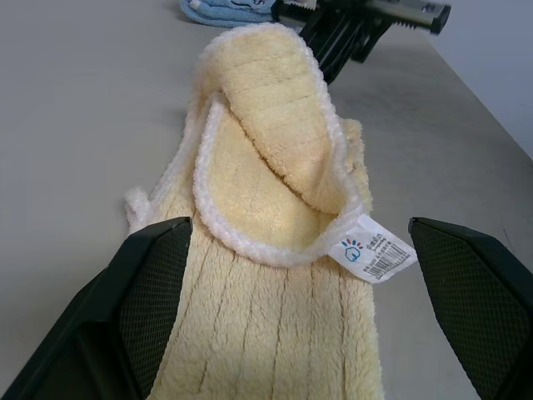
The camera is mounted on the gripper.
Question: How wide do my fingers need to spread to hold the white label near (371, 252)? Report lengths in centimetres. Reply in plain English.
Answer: My estimate is 2.9 centimeters.

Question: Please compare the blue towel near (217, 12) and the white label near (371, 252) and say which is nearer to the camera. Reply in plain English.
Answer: Pretty sure it's the white label.

